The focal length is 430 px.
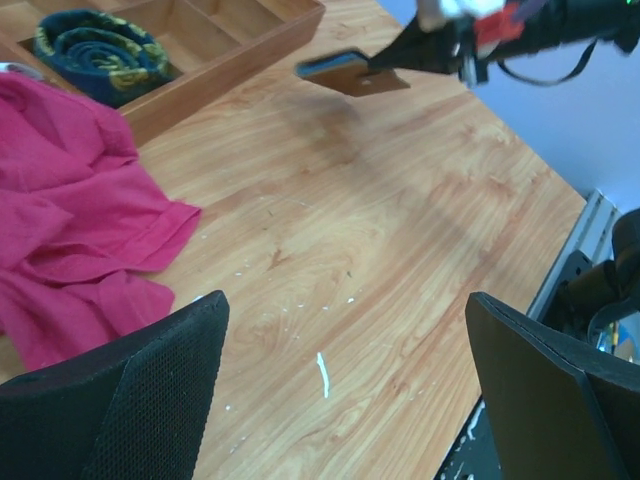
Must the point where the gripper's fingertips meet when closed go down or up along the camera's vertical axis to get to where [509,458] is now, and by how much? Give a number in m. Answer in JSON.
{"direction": "down", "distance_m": 0.036}

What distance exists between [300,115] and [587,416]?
443mm

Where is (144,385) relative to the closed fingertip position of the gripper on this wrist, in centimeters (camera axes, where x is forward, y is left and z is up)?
(-5.7, 4.6, -1.0)

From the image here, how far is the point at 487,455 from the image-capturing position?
13.20 inches

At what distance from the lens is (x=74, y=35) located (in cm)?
33.8

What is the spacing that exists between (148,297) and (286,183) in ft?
0.585

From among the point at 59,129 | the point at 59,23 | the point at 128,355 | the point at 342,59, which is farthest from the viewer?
the point at 342,59

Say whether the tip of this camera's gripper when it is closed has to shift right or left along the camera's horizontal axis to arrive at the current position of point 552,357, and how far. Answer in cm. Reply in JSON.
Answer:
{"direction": "right", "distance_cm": 3.8}

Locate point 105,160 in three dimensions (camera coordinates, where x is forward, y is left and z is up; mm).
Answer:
(309, 148, 55)

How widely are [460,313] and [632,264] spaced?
0.170 m

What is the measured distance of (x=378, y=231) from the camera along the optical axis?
42.6cm

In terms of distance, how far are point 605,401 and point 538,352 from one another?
0.024 metres

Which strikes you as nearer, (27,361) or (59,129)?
(27,361)

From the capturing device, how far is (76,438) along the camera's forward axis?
0.228 feet

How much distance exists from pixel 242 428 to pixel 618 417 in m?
0.253

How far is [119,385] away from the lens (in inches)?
3.24

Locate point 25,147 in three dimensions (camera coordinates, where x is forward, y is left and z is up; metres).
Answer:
(0.285, 0.186, 0.059)

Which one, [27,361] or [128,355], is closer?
[128,355]

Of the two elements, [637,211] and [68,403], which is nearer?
[68,403]

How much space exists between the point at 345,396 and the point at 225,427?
0.089 metres

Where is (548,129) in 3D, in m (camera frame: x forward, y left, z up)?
(0.698, -0.384, 0.186)

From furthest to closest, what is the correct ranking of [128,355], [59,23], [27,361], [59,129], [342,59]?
[342,59] > [59,23] > [59,129] > [27,361] > [128,355]

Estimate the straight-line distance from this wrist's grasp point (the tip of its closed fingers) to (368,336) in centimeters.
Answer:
21.6

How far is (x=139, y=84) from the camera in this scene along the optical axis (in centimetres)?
32.3

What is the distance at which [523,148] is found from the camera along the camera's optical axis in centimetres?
65.9

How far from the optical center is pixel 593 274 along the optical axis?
0.443 metres

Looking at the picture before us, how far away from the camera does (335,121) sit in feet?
1.625
